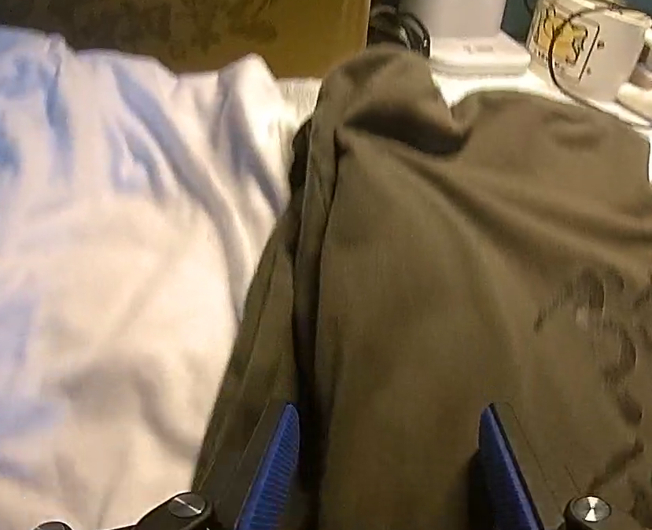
<question>Along the optical axis, what's the offset from pixel [318, 248] to pixel [594, 35]? In millimetres, please.</question>
<answer>124</answer>
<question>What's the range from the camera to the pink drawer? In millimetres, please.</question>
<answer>Not in this picture</answer>
<question>Where in the image can you see the yellow emblem?</question>
<answer>[561, 40]</answer>
<question>Is a crumpled white cotton garment visible?</question>
<answer>Yes</answer>
<question>Estimate depth: pixel [34, 12]. In millimetres, please.</question>
<answer>217</answer>
